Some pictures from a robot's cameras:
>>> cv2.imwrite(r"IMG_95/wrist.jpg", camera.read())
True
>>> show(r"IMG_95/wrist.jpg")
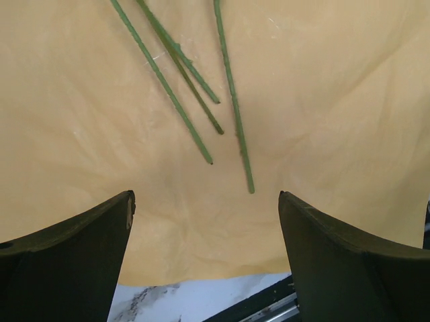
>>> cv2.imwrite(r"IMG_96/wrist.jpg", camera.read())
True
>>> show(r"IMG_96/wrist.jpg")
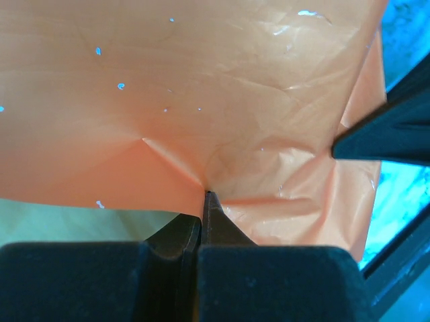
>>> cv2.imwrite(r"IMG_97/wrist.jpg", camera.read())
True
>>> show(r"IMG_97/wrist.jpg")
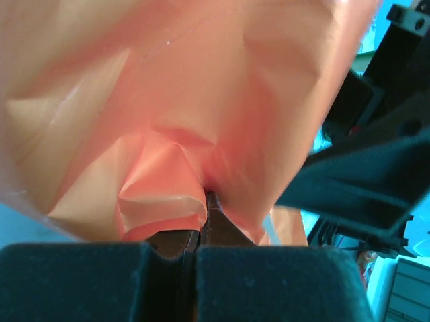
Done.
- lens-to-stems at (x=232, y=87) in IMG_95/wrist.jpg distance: 24.7 centimetres
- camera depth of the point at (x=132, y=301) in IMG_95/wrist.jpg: 30.3 centimetres
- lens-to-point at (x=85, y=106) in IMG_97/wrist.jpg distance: 10.5 centimetres
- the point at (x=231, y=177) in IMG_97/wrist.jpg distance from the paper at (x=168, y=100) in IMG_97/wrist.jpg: 4.6 centimetres
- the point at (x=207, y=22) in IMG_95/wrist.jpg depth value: 23.6 centimetres
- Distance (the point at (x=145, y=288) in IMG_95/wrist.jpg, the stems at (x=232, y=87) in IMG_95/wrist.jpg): 24.0 centimetres
